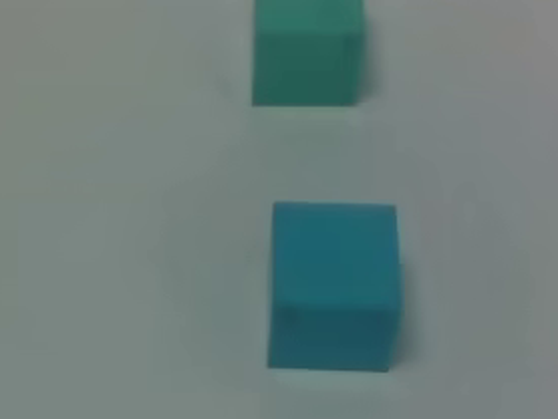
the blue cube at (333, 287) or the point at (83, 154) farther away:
point at (83, 154)
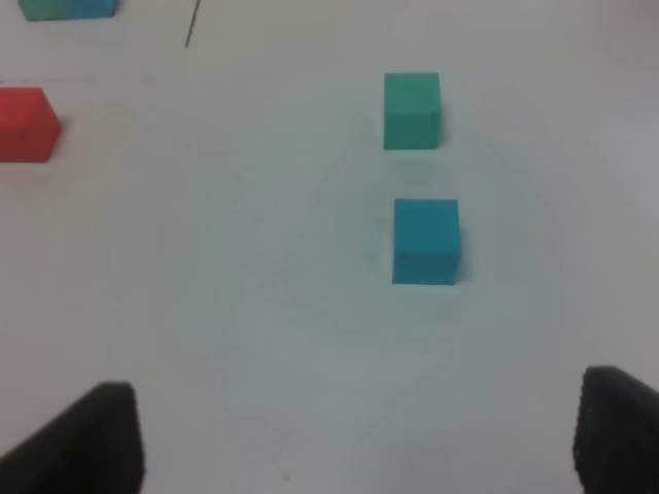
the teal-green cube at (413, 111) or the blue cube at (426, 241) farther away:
teal-green cube
